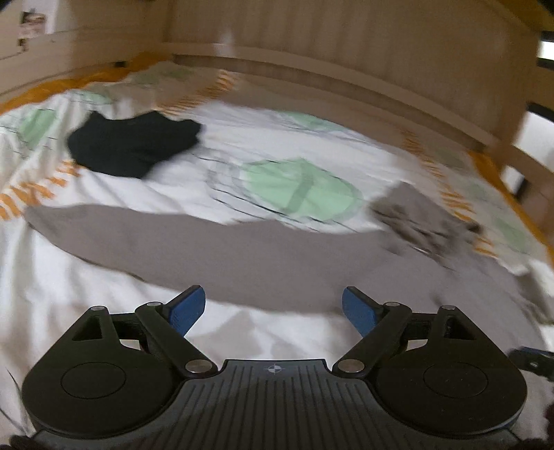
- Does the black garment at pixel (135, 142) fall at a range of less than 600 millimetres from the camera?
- Yes
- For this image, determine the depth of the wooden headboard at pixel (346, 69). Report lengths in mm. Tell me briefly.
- The camera sees the wooden headboard at pixel (346, 69) at a depth of 943 millimetres.
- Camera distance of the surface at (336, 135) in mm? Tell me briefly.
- The estimated depth of the surface at (336, 135) from the camera is 720 millimetres.
